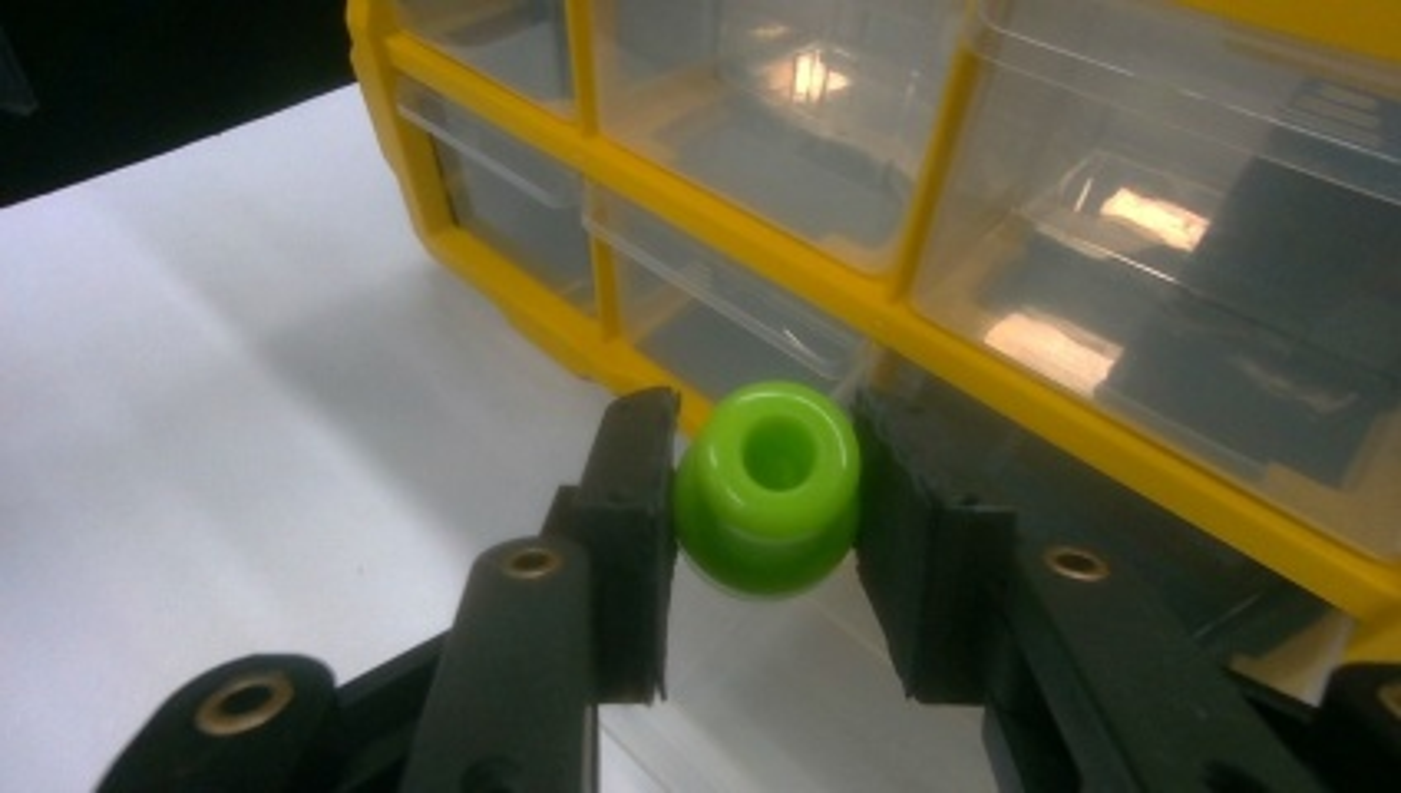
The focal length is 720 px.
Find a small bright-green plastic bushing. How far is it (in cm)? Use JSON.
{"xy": [771, 464], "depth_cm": 8.9}
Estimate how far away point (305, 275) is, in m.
0.371
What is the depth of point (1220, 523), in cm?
15.5
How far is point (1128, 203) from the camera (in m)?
0.142
